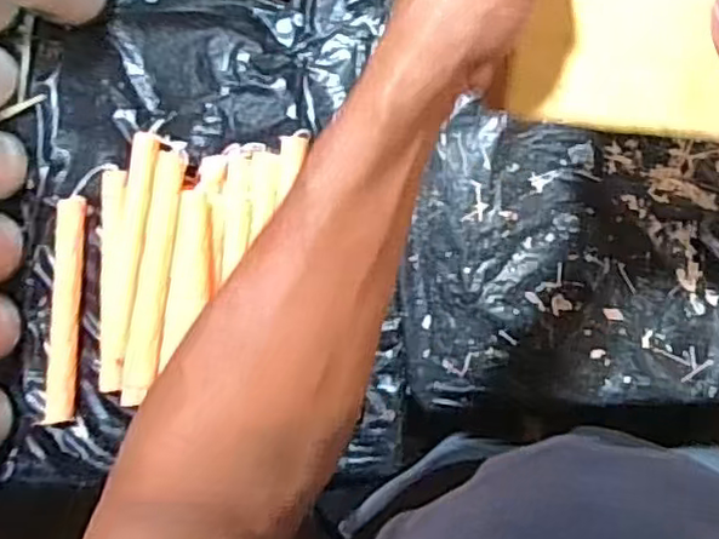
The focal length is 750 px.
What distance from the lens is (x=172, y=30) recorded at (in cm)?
72.3

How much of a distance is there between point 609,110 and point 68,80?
1.791ft

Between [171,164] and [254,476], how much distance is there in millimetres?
395

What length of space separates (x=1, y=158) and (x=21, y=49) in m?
0.107

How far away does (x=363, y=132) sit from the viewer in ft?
1.140

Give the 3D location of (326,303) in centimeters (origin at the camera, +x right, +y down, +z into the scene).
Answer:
(-1.2, 1.4, 36.7)

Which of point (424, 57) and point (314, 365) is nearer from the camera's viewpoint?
point (424, 57)

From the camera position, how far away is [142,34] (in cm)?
73.2

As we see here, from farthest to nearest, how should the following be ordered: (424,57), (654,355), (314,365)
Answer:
(654,355)
(314,365)
(424,57)

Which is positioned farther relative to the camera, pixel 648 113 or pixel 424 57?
pixel 648 113

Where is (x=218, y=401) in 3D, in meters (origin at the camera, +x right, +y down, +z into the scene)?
(-0.056, 0.055, 0.361)

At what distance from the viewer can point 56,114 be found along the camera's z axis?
751 mm

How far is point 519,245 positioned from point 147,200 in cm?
31.9

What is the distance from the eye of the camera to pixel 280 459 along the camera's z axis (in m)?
0.372

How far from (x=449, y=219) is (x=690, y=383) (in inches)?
9.86

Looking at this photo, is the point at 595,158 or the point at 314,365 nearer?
the point at 314,365

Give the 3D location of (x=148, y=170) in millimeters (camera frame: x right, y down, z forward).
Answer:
(-172, -90, 696)

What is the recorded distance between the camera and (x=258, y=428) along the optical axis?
36.6 cm

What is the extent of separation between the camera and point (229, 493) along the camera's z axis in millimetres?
363

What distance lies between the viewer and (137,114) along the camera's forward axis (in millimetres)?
735

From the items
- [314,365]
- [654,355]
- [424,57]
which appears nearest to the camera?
[424,57]

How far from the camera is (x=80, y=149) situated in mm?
754

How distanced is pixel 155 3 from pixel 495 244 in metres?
0.385
